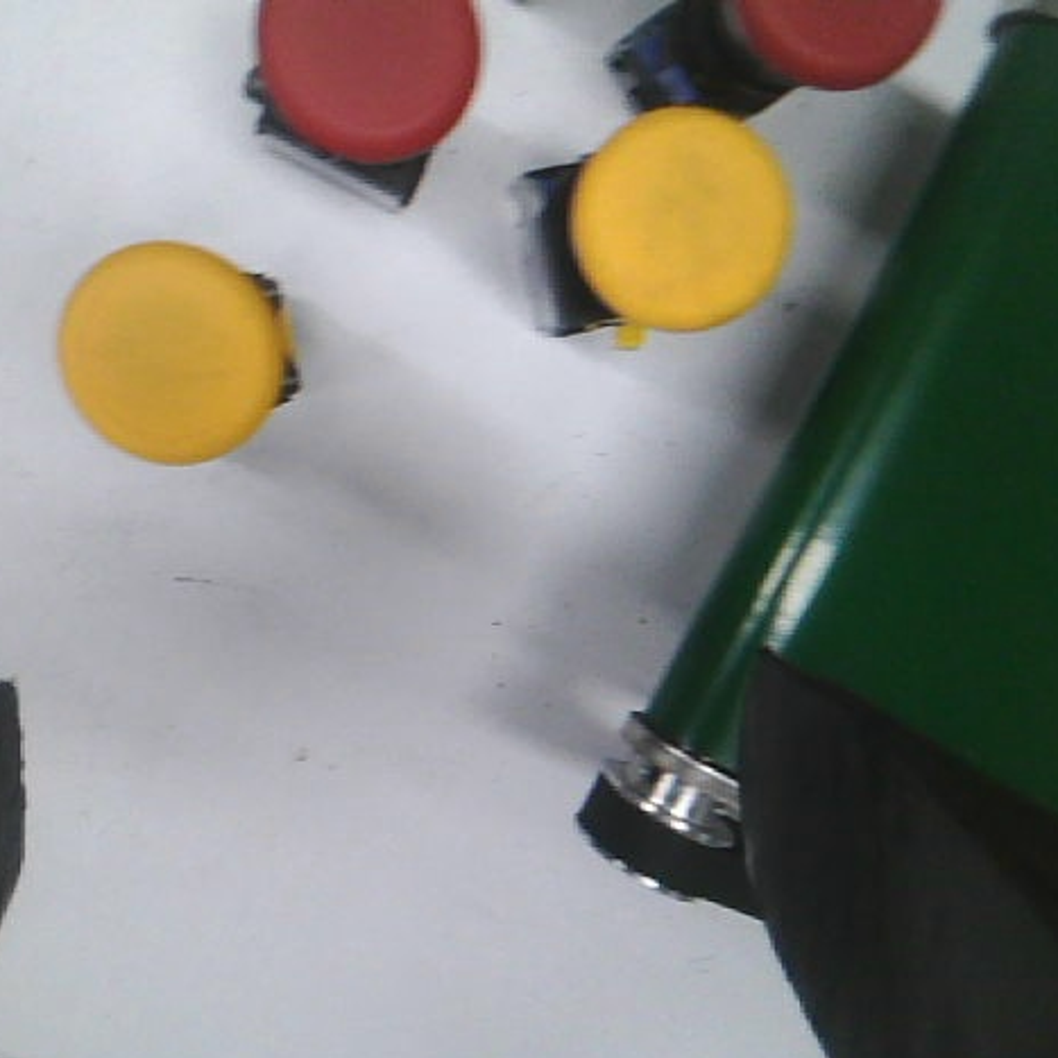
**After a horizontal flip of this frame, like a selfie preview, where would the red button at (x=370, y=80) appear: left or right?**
right

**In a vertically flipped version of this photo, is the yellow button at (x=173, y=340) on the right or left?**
left

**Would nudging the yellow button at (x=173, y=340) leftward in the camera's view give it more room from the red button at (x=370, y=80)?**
yes

